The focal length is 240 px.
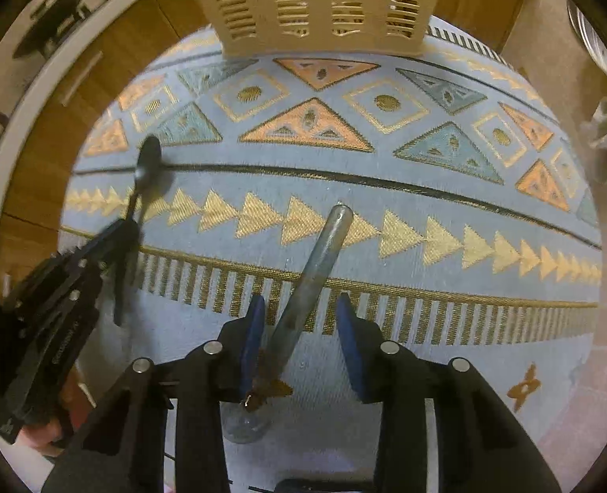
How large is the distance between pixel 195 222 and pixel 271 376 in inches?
4.15

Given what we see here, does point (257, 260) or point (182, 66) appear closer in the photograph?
point (257, 260)

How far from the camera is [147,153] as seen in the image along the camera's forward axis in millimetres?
133

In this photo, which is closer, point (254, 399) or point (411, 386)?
point (411, 386)

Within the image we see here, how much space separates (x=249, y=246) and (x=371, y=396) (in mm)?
102

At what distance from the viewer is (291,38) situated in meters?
0.145

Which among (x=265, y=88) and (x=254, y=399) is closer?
(x=254, y=399)

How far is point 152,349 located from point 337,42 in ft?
0.903

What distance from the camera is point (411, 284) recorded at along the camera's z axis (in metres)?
0.127

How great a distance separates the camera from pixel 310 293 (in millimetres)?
131

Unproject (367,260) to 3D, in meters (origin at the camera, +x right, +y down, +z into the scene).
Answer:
(0.035, 0.008, 0.131)

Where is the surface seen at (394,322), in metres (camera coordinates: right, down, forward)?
(0.050, 0.042, 0.124)

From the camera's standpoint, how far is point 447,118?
0.139 meters

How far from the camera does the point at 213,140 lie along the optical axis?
0.153m

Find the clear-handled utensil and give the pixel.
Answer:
[319,263]

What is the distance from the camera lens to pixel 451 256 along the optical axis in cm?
12.6

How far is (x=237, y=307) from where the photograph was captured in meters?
0.134

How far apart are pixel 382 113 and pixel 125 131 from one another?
0.229 metres
